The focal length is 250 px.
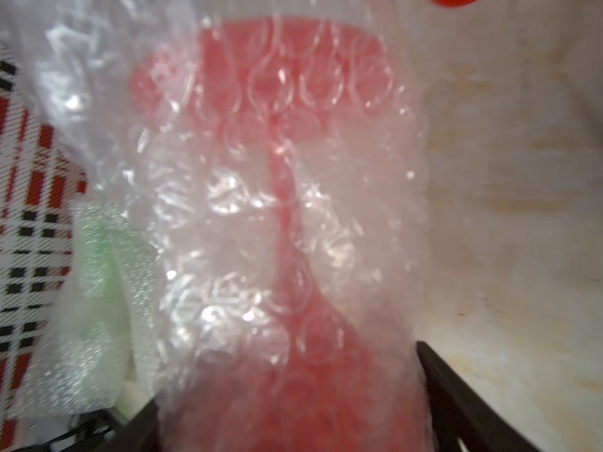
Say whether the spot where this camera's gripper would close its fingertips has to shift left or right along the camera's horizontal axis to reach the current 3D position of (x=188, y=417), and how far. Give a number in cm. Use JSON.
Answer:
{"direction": "left", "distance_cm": 3.2}

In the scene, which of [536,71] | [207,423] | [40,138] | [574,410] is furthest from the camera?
[40,138]

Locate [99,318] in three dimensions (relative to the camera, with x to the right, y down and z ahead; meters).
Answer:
(-0.298, 0.127, 0.387)

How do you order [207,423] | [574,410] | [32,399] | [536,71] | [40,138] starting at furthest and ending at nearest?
[40,138] > [32,399] > [536,71] > [574,410] > [207,423]

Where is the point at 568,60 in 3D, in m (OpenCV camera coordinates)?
(0.236, -0.136, 0.212)

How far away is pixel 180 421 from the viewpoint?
0.071m

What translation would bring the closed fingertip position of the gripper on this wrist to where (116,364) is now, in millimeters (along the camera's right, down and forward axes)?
(-286, 147, 305)

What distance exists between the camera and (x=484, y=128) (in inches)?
9.31

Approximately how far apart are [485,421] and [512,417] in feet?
0.715

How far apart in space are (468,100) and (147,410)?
31.9cm

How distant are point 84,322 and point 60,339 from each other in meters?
0.037

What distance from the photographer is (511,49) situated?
23.4 centimetres

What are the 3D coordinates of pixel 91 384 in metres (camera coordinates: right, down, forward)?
(-0.302, 0.213, 0.380)

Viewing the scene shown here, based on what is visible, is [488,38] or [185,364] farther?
[488,38]

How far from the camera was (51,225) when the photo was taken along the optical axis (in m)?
0.586

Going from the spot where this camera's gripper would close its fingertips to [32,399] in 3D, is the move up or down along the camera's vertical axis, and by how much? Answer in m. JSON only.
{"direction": "down", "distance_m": 0.165}

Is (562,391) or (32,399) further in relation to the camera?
(32,399)

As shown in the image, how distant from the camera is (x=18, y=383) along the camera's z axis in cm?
56.6

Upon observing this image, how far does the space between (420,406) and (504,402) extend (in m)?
0.206

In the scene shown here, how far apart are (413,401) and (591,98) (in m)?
0.288

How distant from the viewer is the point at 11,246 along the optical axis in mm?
537

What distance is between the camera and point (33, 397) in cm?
35.3

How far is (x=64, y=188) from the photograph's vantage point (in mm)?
599

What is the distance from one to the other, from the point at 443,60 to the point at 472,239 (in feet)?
0.592

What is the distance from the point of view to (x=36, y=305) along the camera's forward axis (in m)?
0.578

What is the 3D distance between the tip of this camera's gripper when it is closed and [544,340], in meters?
0.221

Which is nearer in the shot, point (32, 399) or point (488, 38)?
point (488, 38)
